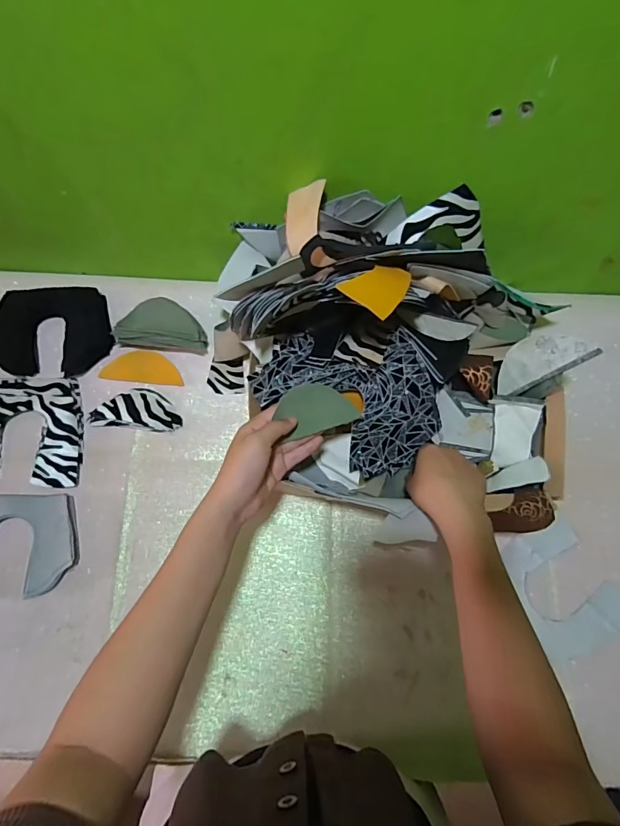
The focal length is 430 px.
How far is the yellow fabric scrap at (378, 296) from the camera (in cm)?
40.0
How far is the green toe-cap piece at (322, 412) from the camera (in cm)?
43.8
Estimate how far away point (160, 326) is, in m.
0.58
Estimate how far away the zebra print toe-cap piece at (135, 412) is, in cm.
57.5
